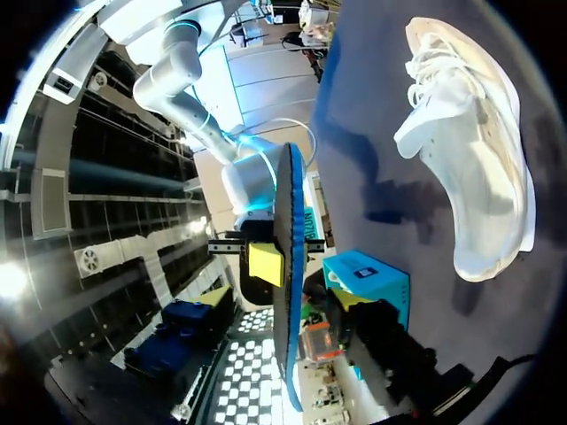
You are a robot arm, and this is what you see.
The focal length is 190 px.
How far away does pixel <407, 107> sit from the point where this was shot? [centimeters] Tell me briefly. Measured from the camera, pixel <407, 107> is 22.3 cm away.
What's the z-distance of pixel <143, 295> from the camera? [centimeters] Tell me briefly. Measured from the camera, pixel <143, 295> is 336.6 cm away.
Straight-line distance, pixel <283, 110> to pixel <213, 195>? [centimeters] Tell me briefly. Taking depth into account, pixel <283, 110> and pixel <213, 195> are 134.9 cm apart.
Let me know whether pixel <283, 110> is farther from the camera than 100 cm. yes
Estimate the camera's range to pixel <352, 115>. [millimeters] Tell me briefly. From the lens, pixel <352, 115> is about 433 mm away.
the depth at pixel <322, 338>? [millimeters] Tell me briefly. The camera sees pixel <322, 338> at a depth of 2984 mm.
